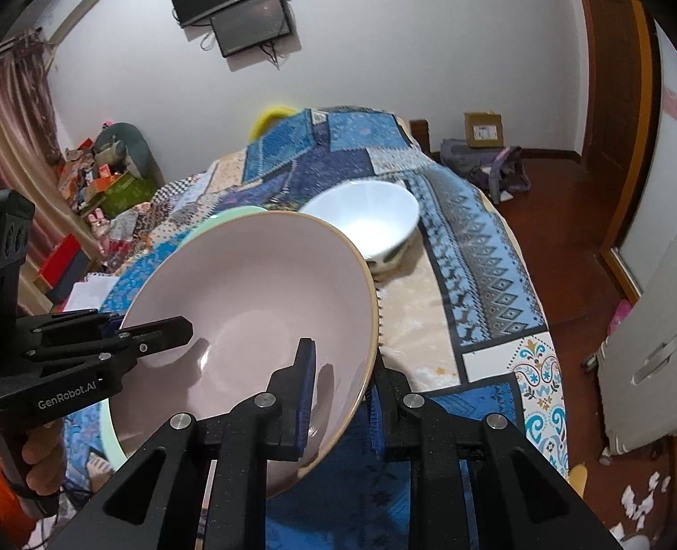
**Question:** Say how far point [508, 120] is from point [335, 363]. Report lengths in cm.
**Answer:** Approx. 191.2 centimetres.

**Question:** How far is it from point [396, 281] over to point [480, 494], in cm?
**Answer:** Approx. 22.2 centimetres.

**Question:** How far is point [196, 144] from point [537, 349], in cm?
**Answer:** Approx. 188.1 centimetres.

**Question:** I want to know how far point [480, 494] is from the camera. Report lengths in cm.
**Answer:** Approx. 4.9 centimetres.

